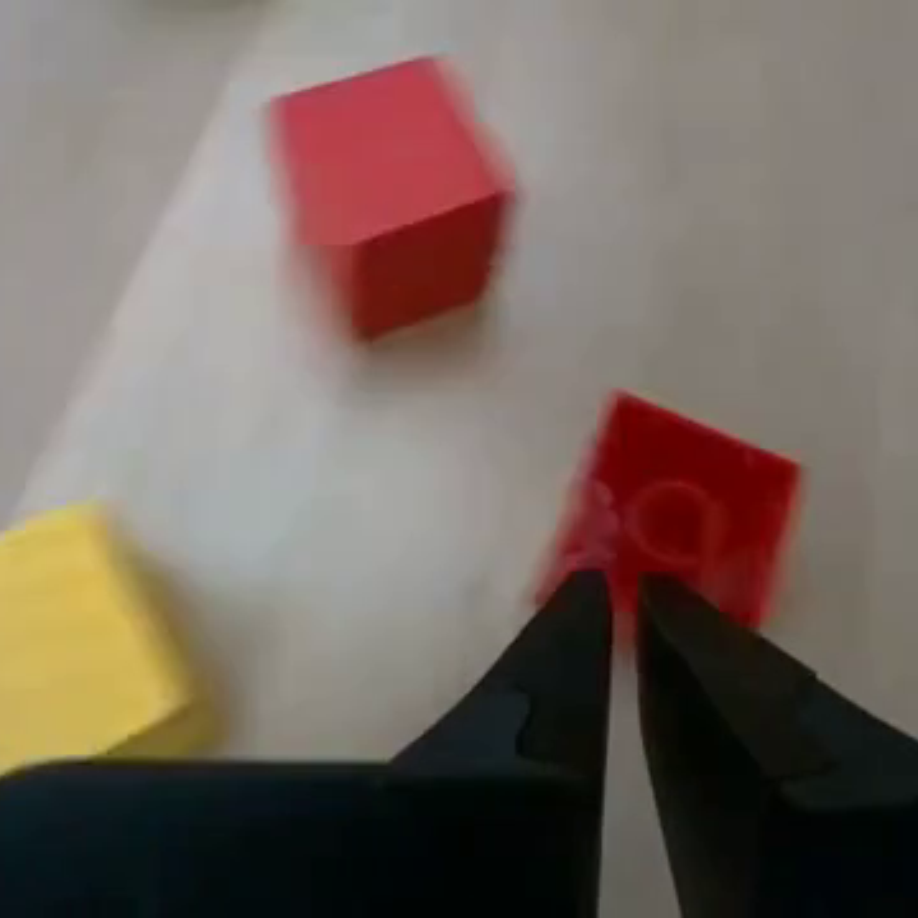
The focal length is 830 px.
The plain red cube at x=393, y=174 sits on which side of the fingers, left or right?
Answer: left
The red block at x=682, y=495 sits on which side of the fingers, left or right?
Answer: right
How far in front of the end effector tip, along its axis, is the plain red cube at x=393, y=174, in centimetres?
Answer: About 3.8 cm.
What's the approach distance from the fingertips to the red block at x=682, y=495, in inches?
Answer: 0.7 in more.
